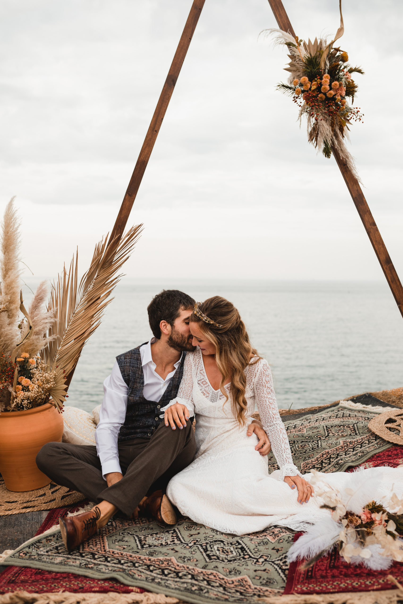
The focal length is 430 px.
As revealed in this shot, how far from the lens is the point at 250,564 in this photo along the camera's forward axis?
1.80 meters

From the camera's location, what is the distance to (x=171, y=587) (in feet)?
5.49

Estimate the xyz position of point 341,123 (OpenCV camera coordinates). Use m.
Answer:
(1.17, -1.49, 3.55)

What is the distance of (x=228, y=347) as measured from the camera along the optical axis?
7.97 ft

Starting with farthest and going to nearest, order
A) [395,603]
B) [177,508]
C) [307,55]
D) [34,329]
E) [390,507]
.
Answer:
[307,55], [34,329], [177,508], [390,507], [395,603]

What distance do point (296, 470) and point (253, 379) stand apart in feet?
1.72

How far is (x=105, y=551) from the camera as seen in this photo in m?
1.96

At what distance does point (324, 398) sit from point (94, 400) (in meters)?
5.13

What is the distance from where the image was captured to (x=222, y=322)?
7.86 feet

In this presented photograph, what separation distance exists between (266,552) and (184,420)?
0.72 metres

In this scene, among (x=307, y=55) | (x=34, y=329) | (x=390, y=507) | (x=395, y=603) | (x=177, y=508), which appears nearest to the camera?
(x=395, y=603)

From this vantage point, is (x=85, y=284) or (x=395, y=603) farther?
(x=85, y=284)

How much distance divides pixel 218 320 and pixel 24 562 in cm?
146

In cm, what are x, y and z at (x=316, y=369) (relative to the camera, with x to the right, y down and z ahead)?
(397, 232, 1479)

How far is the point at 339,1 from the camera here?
322cm

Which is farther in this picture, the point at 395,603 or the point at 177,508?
the point at 177,508

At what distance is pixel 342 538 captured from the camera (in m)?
1.65

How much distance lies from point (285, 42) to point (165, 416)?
312 cm

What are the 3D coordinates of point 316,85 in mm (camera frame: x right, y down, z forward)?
(930, -1745, 3447)

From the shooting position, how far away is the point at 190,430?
2.42 m

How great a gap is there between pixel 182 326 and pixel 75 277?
115 centimetres

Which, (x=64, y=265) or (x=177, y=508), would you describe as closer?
(x=177, y=508)

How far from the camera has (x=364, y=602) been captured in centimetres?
147
